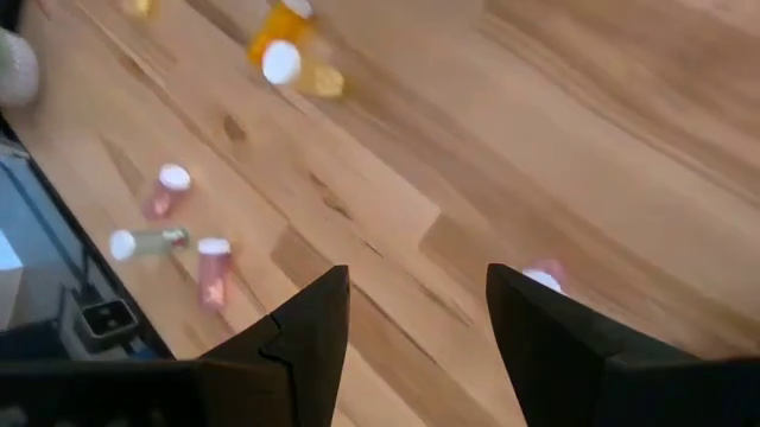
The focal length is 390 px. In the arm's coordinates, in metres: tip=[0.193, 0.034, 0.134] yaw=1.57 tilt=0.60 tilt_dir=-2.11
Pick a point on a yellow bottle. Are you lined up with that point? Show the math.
Yellow bottle: at (286, 27)
Going straight down, the gripper lands at: (526, 230)
Gap right in the image ≈ -0.178 m
Gap up in the image ≈ 0.150 m
Image right, in the arm's axes = (cos(yaw), sin(yaw)) = (cos(1.57), sin(1.57)) = (0.001, 1.000)
Image up, in the arm's axes = (-sin(yaw), cos(yaw)) = (-1.000, 0.001)
Move = gap right × image right + gap up × image up = -0.178 × (0.001, 1.000) + 0.150 × (-1.000, 0.001) = (-0.150, -0.178) m
New position = tip + move = (0.193, 0.034) + (-0.150, -0.178) = (0.043, -0.144) m
Distance to move = √((-0.150)² + (-0.178)²) = 0.233 m
Lined up (within 0.02 m)? 0.233 ≥ 0.02, so no
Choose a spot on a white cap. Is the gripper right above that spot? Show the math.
White cap: at (280, 61)
Going straight down, the gripper lands at: (526, 230)
Gap right in the image ≈ -0.136 m
Gap up in the image ≈ 0.104 m
Image right, in the arm's axes = (cos(yaw), sin(yaw)) = (cos(1.57), sin(1.57)) = (0.001, 1.000)
Image up, in the arm's axes = (-sin(yaw), cos(yaw)) = (-1.000, 0.001)
Move = gap right × image right + gap up × image up = -0.136 × (0.001, 1.000) + 0.104 × (-1.000, 0.001) = (-0.104, -0.136) m
New position = tip + move = (0.193, 0.034) + (-0.104, -0.136) = (0.089, -0.102) m
Distance to move = √((-0.104)² + (-0.136)²) = 0.171 m
Lined up (within 0.02 m)? 0.171 ≥ 0.02, so no
